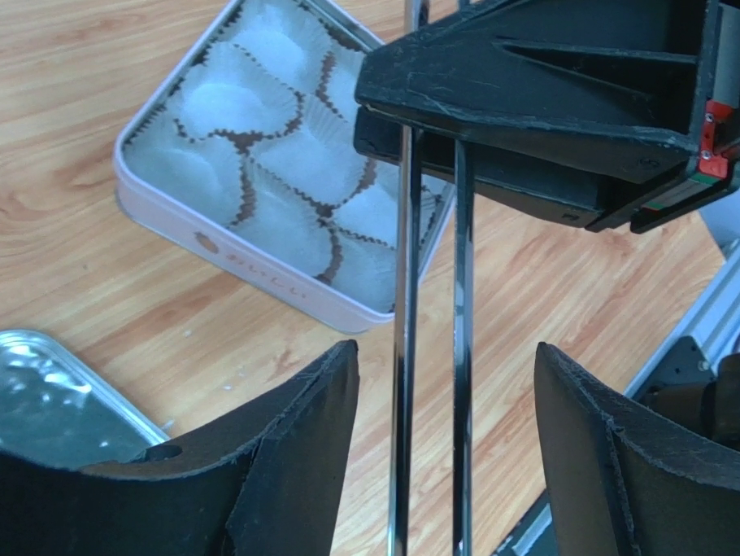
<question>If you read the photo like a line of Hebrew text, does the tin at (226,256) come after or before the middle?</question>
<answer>after</answer>
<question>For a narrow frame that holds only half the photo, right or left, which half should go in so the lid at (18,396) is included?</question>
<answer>left</answer>
